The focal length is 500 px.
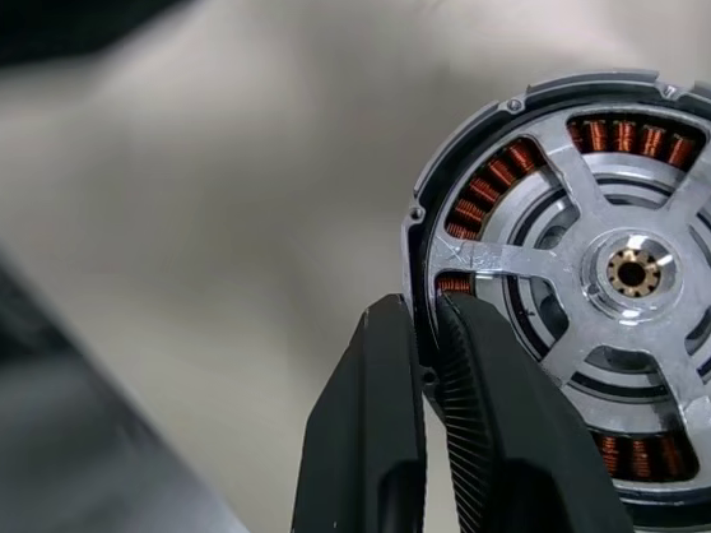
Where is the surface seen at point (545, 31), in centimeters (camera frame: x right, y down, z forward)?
(5.5, -6.8, 14.2)

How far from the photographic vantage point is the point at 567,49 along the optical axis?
139 millimetres

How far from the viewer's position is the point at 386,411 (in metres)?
0.064

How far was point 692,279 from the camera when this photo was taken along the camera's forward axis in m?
0.090

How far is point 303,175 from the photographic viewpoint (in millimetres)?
144

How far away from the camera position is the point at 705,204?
0.094 metres

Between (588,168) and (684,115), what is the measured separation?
0.021 m

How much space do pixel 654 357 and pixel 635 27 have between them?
9.8 cm

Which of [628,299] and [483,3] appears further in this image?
[483,3]

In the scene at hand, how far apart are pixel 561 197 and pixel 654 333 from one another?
0.030 meters

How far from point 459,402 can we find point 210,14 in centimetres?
14.7

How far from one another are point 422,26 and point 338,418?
0.412ft

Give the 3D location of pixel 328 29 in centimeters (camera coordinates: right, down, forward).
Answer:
(-0.8, -7.3, 15.3)

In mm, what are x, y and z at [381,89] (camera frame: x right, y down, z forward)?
(8, -52, 146)

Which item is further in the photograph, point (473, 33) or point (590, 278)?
point (473, 33)

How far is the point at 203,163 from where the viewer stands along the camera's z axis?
0.494 feet

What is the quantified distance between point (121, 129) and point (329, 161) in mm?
69

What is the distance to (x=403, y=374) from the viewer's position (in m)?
0.071

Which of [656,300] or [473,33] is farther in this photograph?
[473,33]

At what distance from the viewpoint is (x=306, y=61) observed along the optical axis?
0.152 meters

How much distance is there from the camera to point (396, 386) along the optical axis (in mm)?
68
